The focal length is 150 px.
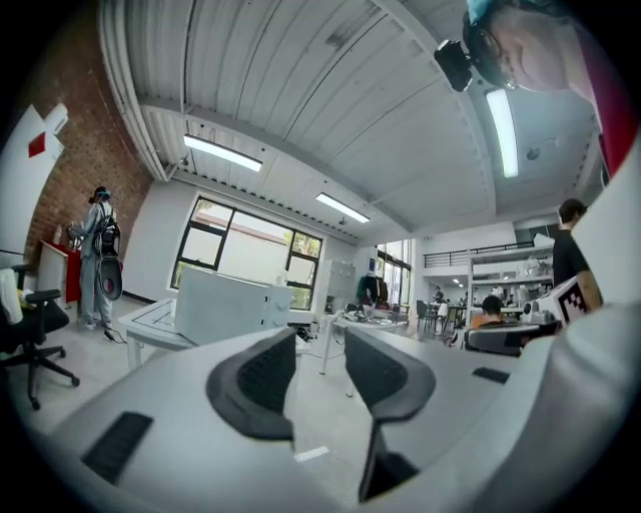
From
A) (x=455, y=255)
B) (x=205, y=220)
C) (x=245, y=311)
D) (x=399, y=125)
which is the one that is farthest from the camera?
(x=455, y=255)

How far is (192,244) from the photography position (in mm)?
2660

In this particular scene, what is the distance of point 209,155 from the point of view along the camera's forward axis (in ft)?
6.447

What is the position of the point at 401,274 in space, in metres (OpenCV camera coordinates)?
(2.718, 0.637, 4.860)

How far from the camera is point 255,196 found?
3.186 meters

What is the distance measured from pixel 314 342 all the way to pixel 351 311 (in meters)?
1.365

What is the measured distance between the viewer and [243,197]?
9.971 feet

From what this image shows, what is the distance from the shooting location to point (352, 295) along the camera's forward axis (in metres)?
4.090

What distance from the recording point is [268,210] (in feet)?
11.192

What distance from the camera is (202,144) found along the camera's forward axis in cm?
135.9

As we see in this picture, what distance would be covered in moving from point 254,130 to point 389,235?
379.5cm

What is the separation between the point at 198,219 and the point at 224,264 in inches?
45.72

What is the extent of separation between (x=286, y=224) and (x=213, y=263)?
1.985 metres

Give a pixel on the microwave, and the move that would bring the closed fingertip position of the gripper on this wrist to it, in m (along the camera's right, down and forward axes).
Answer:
[225, 306], offset (-0.294, 0.096, 0.281)

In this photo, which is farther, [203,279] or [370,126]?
[370,126]

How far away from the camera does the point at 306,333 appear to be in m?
2.780

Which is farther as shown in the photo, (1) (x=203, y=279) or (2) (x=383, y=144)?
(2) (x=383, y=144)

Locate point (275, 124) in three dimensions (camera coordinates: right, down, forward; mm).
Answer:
(-578, -1631, 1486)
